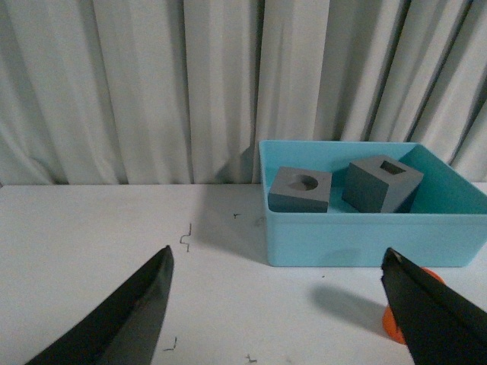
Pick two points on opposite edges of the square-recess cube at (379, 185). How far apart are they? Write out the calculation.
True size ~ 12.2 cm
Edge pixels: (347, 173), (413, 199)
Apparent size = sqrt((413 - 347)**2 + (199 - 173)**2) = 71 px
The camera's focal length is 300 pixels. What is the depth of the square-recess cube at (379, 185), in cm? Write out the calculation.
Depth = focal length * true size / apparent size = 300 * 12.2 / 71 = 51.5 cm
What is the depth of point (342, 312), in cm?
37.9
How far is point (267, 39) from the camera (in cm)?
46.9
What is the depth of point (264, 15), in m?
0.456
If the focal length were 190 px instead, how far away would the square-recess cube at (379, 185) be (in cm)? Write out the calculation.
Depth = focal length * true size / apparent size = 190 * 12.2 / 71 = 32.6 cm
